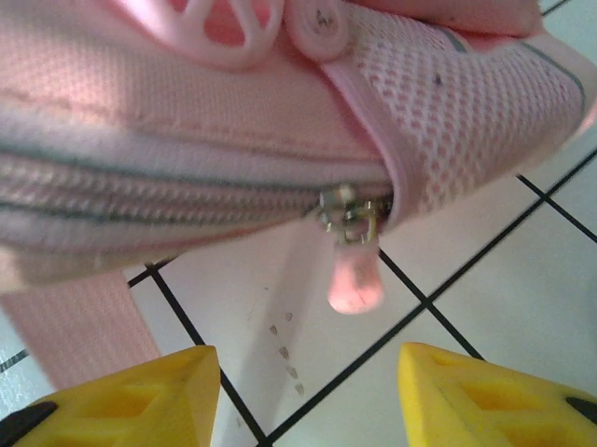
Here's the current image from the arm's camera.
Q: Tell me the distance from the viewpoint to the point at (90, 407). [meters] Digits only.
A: 0.064
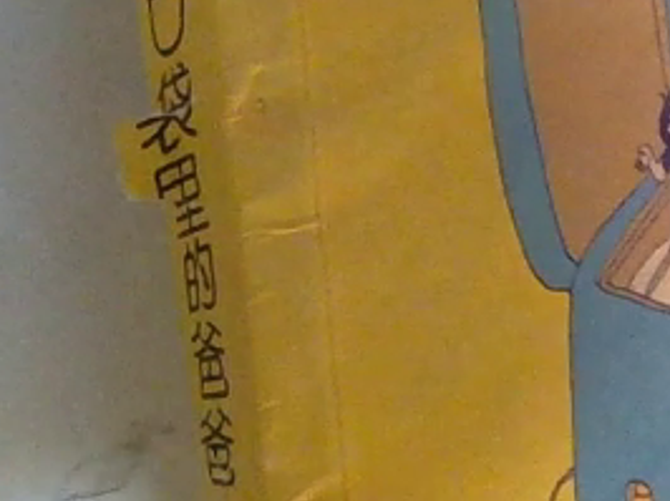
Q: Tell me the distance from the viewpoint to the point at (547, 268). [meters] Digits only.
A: 0.105
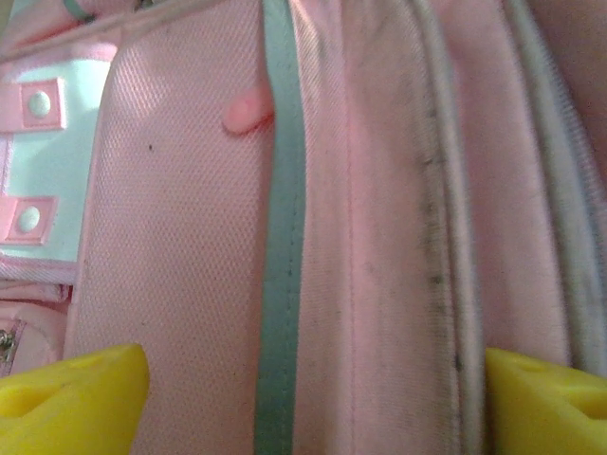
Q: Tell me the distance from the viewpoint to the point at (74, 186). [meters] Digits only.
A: 0.175
